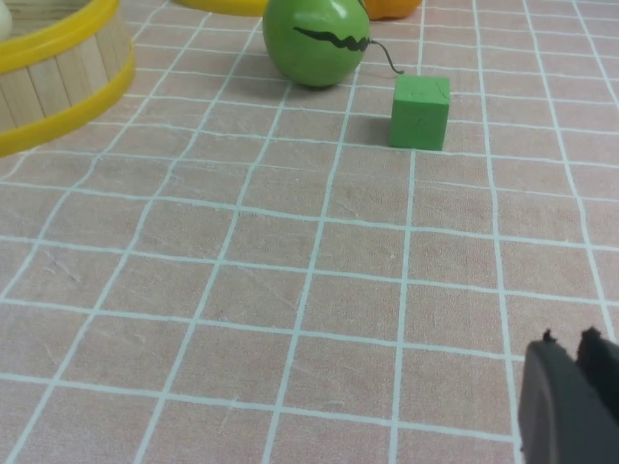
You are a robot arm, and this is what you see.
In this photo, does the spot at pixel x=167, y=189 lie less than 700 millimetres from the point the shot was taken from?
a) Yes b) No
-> a)
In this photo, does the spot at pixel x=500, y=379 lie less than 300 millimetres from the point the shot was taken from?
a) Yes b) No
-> a)
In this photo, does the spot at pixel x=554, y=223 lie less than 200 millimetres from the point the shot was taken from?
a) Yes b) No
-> b)
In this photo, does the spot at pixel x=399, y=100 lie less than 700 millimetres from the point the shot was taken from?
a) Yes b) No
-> a)
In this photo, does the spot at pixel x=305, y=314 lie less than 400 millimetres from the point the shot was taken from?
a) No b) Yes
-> b)
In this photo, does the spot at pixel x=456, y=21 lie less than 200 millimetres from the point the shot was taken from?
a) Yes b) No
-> b)
